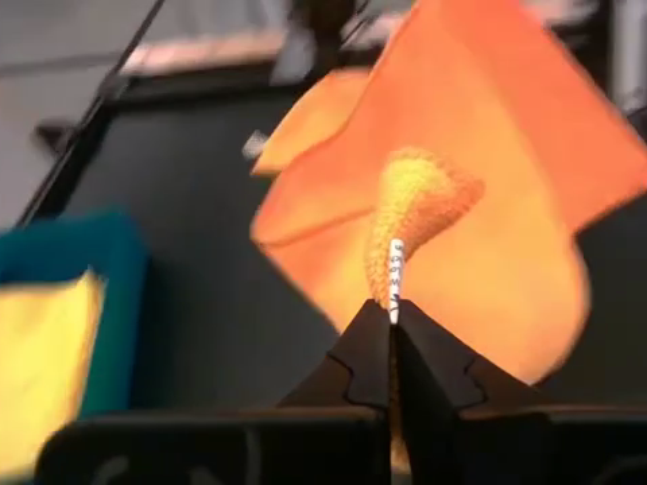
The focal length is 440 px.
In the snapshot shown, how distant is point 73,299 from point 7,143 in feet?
7.815

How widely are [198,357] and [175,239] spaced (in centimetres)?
16.1

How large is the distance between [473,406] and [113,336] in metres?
0.413

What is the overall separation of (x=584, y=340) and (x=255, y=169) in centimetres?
41.5

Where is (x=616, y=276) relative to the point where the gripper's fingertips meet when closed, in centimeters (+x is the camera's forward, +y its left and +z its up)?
(27.8, -25.6, -1.2)

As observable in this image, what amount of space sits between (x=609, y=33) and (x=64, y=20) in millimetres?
3606

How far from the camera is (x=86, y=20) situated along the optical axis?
3.056 meters

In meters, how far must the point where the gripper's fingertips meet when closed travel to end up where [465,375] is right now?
0.043

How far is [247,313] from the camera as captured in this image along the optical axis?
0.442 meters

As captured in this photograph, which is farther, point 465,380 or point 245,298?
point 245,298

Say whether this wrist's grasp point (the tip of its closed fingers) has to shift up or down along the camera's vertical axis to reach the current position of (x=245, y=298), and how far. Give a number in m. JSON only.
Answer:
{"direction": "down", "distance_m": 0.037}

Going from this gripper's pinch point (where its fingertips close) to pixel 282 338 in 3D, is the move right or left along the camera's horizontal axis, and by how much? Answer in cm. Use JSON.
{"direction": "left", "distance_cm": 5.5}

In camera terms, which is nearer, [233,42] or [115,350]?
[115,350]

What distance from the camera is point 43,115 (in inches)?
96.29

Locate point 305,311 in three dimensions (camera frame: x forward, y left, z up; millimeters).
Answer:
(430, 17, -68)

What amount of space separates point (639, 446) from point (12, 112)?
10.259ft

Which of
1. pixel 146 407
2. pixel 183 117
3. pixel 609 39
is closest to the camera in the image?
pixel 146 407

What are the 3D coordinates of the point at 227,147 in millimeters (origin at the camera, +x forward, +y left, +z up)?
(605, 131, 130)

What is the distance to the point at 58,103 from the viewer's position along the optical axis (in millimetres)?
2497

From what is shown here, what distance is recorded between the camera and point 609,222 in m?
0.421

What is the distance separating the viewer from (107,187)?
60.2 cm

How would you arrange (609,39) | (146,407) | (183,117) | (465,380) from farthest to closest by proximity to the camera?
(183,117) → (609,39) → (146,407) → (465,380)

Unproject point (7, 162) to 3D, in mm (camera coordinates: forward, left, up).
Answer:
(2239, 1562, 397)

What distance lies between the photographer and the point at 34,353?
44.5 centimetres

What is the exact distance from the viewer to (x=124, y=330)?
428 mm

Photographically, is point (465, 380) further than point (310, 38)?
No

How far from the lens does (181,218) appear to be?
539 mm
